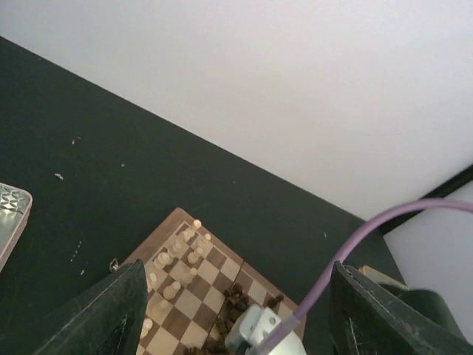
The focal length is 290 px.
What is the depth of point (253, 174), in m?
0.737
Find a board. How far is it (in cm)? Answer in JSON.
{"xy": [181, 327], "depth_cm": 35.8}
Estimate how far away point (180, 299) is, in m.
0.381
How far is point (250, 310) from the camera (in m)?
0.253
